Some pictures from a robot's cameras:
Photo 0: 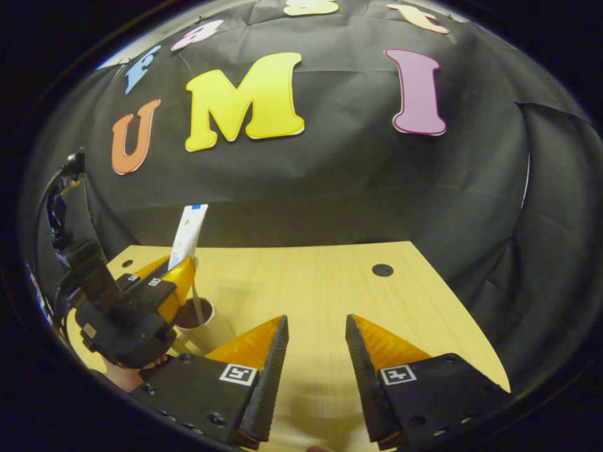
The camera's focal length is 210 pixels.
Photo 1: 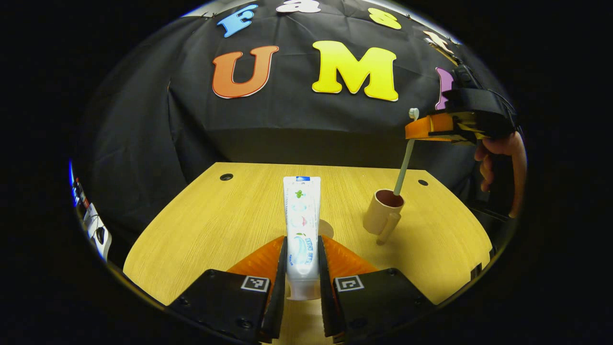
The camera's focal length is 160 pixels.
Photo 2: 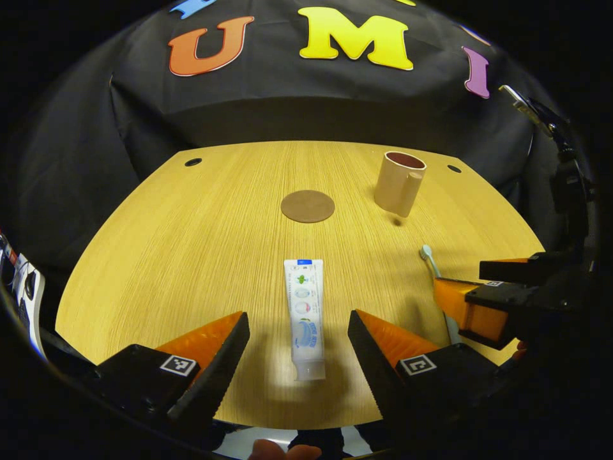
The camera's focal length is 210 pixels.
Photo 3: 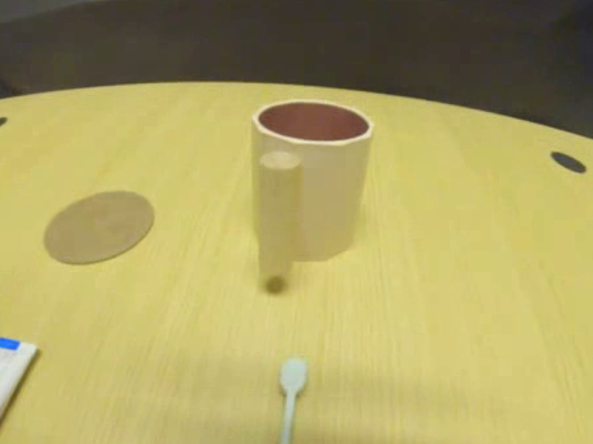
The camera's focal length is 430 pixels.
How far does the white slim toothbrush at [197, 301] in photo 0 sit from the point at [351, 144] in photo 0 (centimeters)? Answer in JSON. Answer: {"answer_cm": 45.3}
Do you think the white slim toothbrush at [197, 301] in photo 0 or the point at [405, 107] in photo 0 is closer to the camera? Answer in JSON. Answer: {"answer": "white slim toothbrush at [197, 301] in photo 0"}
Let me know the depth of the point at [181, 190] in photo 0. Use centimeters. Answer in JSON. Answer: {"answer_cm": 52.8}
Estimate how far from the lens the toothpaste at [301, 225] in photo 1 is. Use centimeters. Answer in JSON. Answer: {"answer_cm": 12.8}
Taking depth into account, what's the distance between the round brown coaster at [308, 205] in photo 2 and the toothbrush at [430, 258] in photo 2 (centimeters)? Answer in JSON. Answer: {"answer_cm": 19.8}
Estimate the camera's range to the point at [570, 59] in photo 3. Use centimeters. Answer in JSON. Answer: {"answer_cm": 49.3}
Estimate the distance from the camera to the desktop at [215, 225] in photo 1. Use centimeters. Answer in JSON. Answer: {"answer_cm": 27.9}
